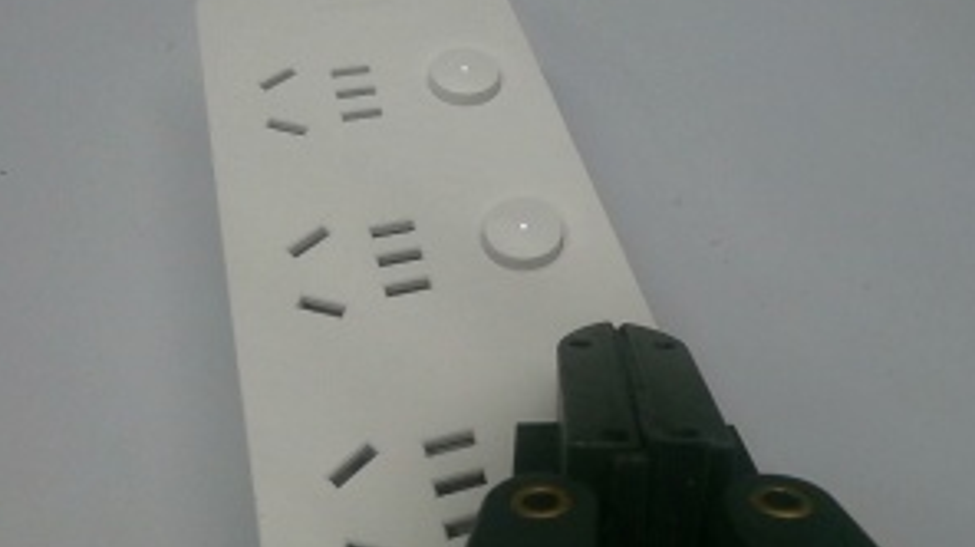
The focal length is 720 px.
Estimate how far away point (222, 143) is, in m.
0.135
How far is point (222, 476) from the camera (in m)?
0.133
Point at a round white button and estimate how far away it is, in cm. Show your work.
Pixel: (525, 229)
Opposite edges: (482, 233), (561, 233)
Size in the image = 561 - 482 = 79 px
Physical size ≈ 1.4 cm
Depth = focal length · physical size / size in the image = 720 · 1.4 / 79 = 12.8 cm
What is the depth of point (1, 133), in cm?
16.9
